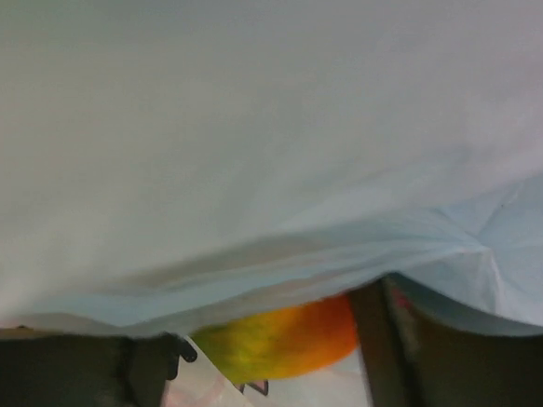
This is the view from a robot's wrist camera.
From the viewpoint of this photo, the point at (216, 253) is 16.5 centimetres away.
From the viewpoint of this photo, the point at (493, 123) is 15.8 centimetres away.
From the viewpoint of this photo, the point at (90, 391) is 7.1 centimetres away.
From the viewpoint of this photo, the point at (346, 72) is 15.5 centimetres away.
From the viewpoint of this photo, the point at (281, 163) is 16.7 centimetres away.
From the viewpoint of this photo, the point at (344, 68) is 15.5 centimetres away.
